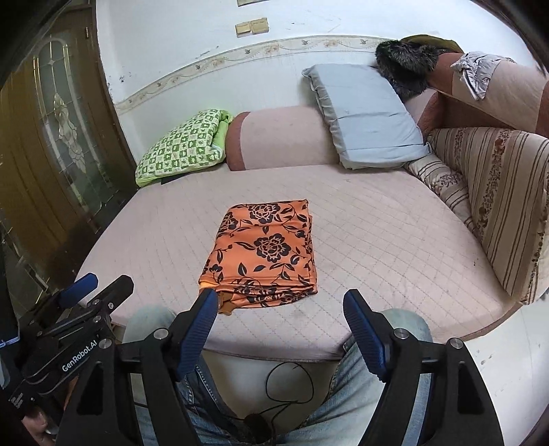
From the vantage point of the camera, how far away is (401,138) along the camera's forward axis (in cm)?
61.5

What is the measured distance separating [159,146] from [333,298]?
1013 mm

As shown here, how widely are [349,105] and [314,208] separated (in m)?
0.438

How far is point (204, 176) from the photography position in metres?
0.881

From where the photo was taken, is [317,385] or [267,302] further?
[317,385]

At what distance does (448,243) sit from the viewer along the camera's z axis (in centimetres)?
39.2

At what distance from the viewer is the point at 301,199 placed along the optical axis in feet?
2.093

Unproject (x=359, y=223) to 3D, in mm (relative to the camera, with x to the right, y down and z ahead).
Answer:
(214, -21, 514)

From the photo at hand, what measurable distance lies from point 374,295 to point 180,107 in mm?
1317

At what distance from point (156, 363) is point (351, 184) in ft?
2.314

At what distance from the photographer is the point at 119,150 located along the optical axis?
1.068 m

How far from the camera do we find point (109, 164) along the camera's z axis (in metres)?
1.009

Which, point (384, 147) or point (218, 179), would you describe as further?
point (218, 179)

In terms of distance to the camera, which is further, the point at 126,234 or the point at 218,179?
the point at 218,179

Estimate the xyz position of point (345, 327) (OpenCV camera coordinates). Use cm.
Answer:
(12.4, 17.2, 33.5)

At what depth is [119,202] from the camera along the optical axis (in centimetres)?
111.5

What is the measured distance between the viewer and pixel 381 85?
2.160ft
